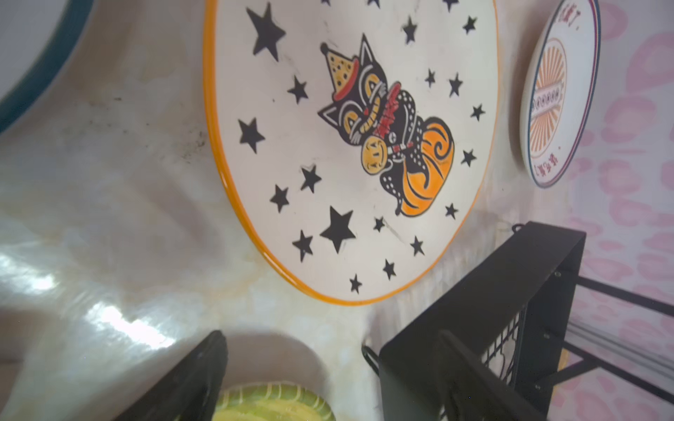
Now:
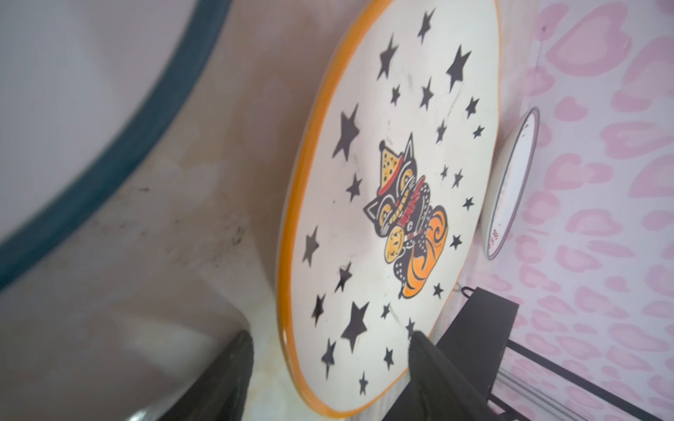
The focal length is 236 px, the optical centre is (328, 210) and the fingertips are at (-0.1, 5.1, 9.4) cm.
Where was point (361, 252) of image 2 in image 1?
[328, 157]
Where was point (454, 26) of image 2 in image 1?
out of view
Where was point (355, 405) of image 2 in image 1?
[345, 297]
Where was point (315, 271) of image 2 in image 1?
[266, 161]
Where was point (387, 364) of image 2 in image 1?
[387, 274]
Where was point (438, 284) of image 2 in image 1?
[450, 204]
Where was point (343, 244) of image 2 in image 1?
[299, 144]
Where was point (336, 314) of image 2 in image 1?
[309, 211]
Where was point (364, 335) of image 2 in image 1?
[353, 241]
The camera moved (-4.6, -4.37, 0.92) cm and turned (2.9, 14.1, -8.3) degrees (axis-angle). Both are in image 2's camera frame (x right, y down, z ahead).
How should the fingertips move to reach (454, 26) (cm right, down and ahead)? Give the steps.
Same point in image 1: out of view, so can't triangulate
Estimated depth: about 11.9 cm
Right of the camera: about 6.4 cm
Down from the camera: about -8.7 cm
Offset = (right, down, depth) - fingertips = (6.4, -8.7, 11.9) - (-0.1, 5.1, 9.4) = (6.5, -13.8, 2.5) cm
Would the fingertips close on that exact spot? no
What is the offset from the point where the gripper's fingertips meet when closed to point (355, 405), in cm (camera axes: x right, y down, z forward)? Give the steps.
Same point in image 1: (345, 297)
Lens distortion: small
Without the rotation = (345, 297) rotated by (-2.9, -14.1, 8.3) degrees = (272, 310)
Disparity in y = 310 - 405 = -95 px
Pixels from centre = 310 - 210 = 100 px
Depth = (focal length * move down - pixels from centre * move ahead) / disparity = (236 * (-4.37) - 100 * 0.92) / (-95) = (-1031.32 - 92) / (-95) = -1123.32 / (-95) = 11.8 cm
Right of the camera: about 1.4 cm
Down from the camera: about 9.2 cm
Offset = (right, down, depth) - fingertips = (1.4, 9.2, 11.8) - (-0.1, 5.1, 9.4) = (1.5, 4.1, 2.4) cm
Would the fingertips close on that exact spot? no
